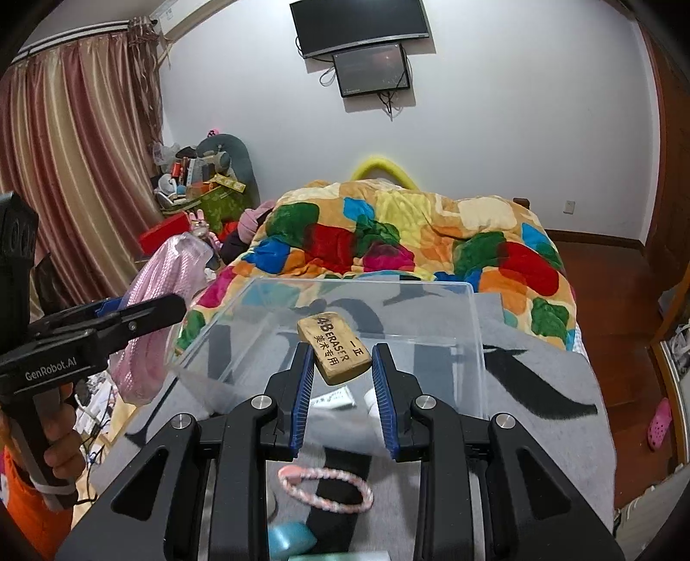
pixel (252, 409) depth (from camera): 7 centimetres.
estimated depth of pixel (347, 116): 136 centimetres.
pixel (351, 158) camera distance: 153 centimetres.
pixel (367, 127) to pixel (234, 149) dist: 90 centimetres.
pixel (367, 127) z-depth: 138 centimetres.
